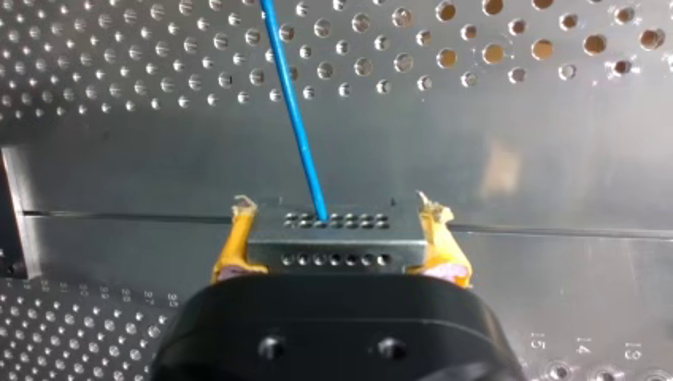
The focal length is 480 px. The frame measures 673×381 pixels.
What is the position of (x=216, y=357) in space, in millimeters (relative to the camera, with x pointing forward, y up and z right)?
(71, -23, -18)

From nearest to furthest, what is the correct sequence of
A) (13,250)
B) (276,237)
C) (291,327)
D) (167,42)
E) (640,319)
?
(291,327)
(276,237)
(640,319)
(167,42)
(13,250)

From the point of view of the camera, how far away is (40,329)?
373mm

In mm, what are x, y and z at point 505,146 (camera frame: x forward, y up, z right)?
(219, 26, 76)

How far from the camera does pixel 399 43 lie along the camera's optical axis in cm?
23.0

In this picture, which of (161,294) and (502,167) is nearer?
(502,167)

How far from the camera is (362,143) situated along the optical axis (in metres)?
0.245

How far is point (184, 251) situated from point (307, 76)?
137 mm

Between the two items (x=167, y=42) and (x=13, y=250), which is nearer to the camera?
(x=167, y=42)

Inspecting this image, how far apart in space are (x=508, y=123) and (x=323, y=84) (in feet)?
0.308

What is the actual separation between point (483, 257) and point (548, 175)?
4.9cm

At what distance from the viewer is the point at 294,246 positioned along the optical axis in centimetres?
11.1

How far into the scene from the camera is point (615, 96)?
200mm

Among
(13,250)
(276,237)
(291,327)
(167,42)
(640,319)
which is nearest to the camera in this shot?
(291,327)

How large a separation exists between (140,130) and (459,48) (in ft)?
0.649

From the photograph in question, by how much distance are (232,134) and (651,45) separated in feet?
0.673

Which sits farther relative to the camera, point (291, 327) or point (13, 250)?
point (13, 250)

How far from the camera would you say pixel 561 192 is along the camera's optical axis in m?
0.214

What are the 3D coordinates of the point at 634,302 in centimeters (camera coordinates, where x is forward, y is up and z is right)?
(21.2, -4.4, 13.0)

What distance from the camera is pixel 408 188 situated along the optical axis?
24.0 cm

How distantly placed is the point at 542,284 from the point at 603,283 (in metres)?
0.026

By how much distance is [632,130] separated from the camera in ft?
0.654

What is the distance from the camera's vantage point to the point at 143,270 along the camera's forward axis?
321 mm
